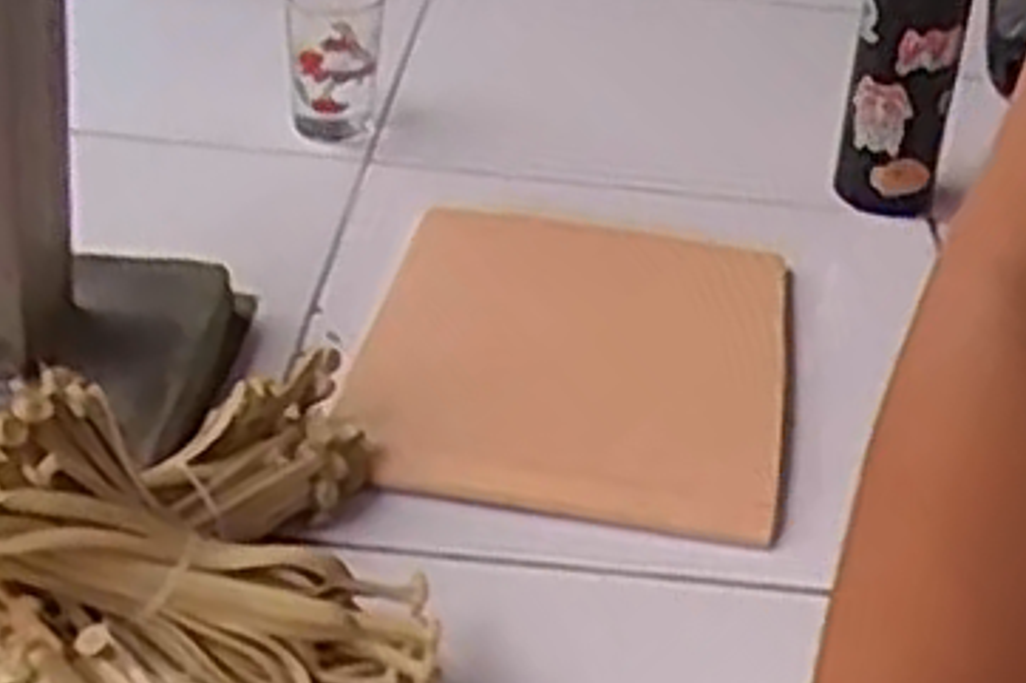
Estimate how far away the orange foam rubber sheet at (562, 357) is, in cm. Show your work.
Endpoints: (348, 365), (787, 437)
True size ≈ 25.7 cm
Size in the image = √((787 − 348)² + (437 − 365)²) = 445 px
Focal length ≈ 1610 px
Depth = focal length × true size ÷ size in the image = 1610 × 25.7 ÷ 445 = 93.0 cm
